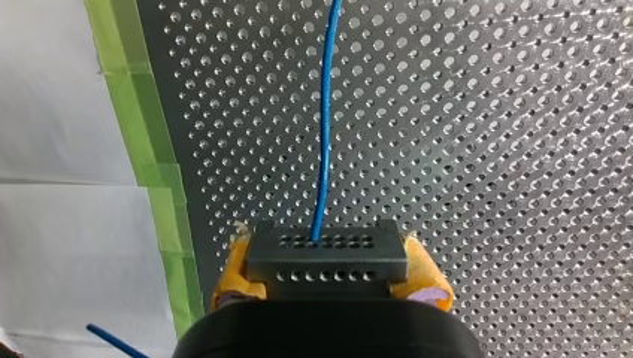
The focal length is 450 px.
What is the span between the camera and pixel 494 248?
46.3cm

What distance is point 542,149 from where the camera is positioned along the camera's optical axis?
0.415m

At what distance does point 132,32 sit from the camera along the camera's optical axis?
418 mm

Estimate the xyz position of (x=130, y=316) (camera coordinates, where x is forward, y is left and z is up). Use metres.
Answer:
(0.581, 0.242, -0.161)

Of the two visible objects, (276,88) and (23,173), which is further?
(23,173)

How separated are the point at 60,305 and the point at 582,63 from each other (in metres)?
0.664

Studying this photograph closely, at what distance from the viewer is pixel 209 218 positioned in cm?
49.3

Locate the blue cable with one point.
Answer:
(324, 134)

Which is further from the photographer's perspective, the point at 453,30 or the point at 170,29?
the point at 170,29

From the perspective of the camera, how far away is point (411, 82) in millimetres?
404

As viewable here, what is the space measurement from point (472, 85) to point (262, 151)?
20.7 cm

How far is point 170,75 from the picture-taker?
43.1cm

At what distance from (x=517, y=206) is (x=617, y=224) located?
0.096 meters

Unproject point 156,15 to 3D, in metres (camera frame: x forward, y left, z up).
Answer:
(0.409, 0.147, 0.160)

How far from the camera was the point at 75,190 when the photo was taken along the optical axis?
503 millimetres

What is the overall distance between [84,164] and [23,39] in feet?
0.438

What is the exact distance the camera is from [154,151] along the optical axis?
467 millimetres

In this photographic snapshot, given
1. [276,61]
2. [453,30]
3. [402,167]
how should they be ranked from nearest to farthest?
1. [453,30]
2. [276,61]
3. [402,167]

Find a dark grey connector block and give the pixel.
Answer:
(326,258)
